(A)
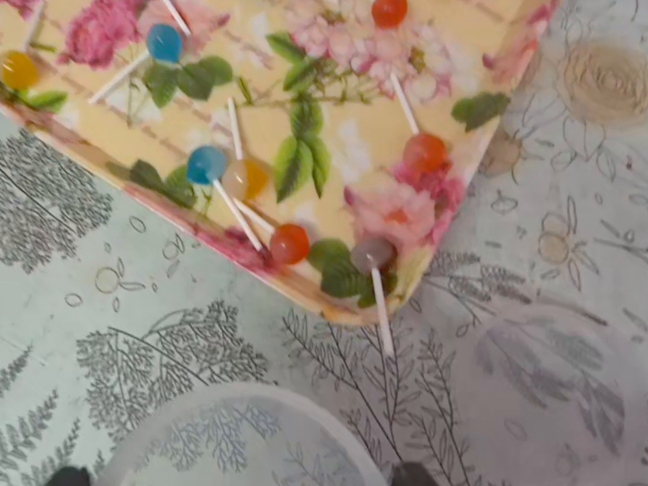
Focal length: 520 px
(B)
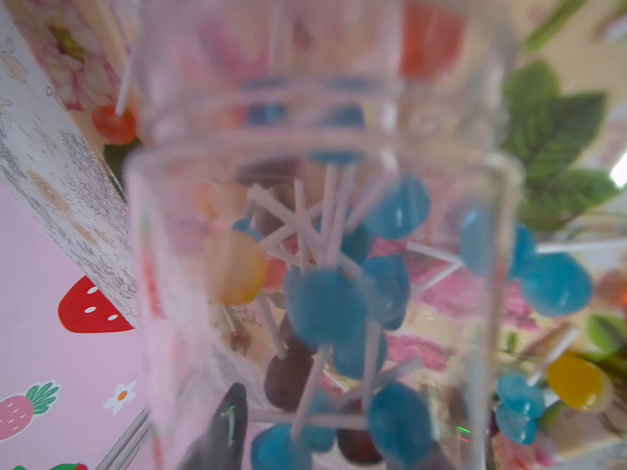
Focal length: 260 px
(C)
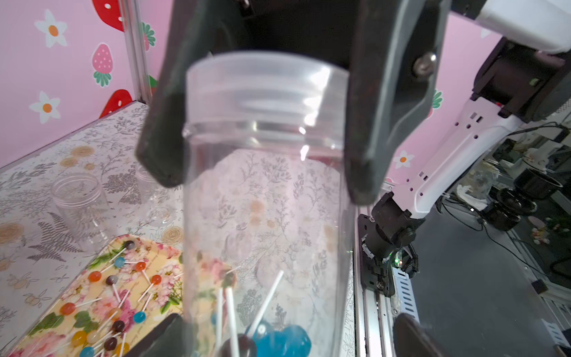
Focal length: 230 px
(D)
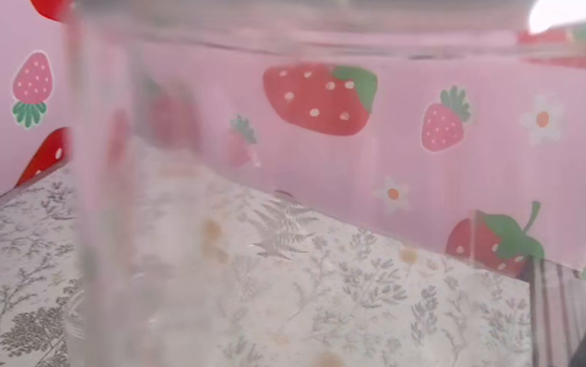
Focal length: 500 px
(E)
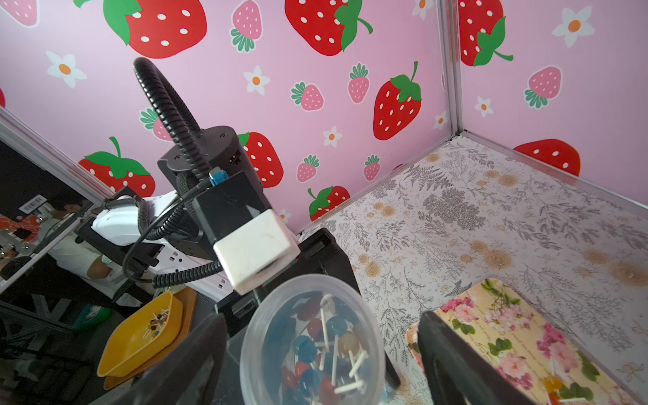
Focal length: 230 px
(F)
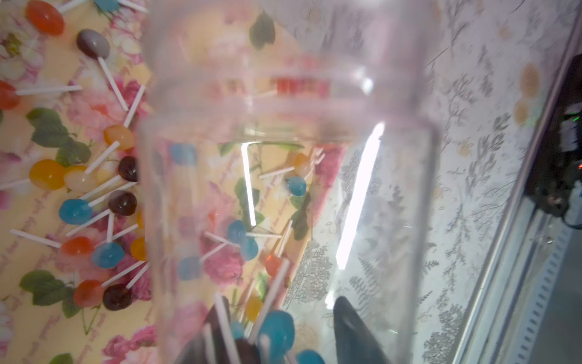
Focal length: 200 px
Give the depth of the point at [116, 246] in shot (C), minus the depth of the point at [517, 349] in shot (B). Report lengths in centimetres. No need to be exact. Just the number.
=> 30
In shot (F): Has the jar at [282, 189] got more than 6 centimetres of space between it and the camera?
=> Yes
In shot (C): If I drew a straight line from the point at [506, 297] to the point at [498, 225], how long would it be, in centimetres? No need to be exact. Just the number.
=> 27
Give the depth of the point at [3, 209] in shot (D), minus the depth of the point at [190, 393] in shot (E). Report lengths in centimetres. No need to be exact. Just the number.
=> 65
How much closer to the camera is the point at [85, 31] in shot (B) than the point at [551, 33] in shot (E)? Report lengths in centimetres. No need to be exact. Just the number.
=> 34
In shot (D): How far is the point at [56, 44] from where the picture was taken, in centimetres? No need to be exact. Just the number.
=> 76
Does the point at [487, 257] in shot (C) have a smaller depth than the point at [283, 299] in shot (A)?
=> No
